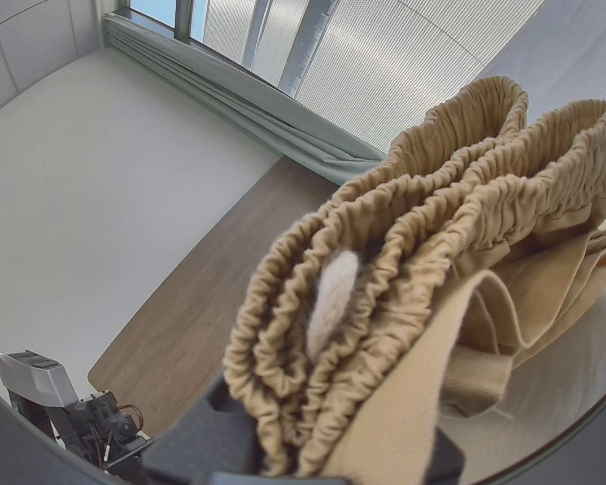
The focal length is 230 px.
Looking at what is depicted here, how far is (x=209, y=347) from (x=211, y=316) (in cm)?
11.8

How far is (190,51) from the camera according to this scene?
0.982 meters

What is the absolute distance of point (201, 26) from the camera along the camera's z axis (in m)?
1.024

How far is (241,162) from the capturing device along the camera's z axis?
124.2 cm

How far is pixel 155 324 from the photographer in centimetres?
81.5

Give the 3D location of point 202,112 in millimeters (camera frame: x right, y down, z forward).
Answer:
(-662, -823, 1286)

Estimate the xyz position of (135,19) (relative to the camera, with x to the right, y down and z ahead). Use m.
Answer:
(-1.364, -1.700, 1.056)

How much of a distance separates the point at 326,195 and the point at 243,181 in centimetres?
46.6

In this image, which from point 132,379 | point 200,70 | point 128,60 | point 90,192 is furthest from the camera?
point 128,60

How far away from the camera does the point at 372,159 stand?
1099 millimetres

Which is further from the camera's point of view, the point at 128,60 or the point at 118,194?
the point at 128,60

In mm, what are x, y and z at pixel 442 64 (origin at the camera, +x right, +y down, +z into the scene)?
(571, -685, 669)

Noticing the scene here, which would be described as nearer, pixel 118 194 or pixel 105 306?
pixel 105 306

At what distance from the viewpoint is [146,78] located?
124.5 centimetres

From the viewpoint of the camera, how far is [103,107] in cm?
106.5

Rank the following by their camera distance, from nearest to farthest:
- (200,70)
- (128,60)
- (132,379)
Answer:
(132,379)
(200,70)
(128,60)

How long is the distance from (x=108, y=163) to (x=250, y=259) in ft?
3.129

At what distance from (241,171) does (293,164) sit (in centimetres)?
31.0

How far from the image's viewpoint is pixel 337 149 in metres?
1.125

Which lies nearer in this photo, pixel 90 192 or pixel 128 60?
pixel 90 192

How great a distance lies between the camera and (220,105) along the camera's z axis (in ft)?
3.829

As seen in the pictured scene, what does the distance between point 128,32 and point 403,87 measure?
193.7 cm

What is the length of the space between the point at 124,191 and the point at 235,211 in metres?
0.587
